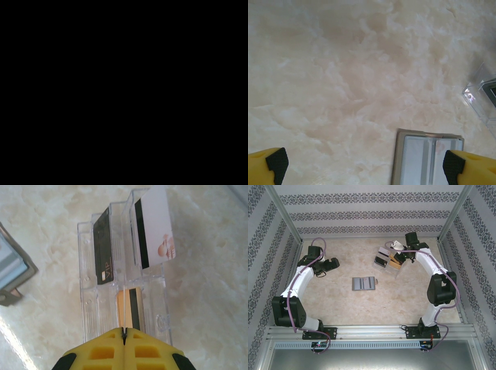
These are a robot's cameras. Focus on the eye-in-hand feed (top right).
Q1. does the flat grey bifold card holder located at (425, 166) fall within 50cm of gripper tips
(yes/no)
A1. Yes

